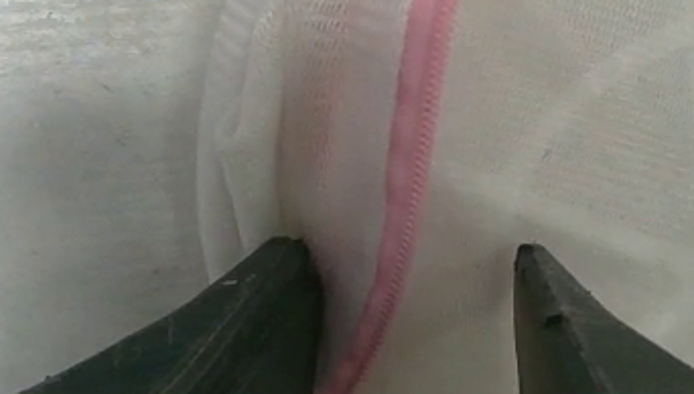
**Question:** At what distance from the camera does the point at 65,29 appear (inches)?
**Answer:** Approximately 6.1 inches.

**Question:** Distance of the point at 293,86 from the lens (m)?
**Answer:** Approximately 0.141 meters.

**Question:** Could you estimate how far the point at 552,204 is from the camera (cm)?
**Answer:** Approximately 14.8 centimeters.

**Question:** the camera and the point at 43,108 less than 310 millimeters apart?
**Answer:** Yes.

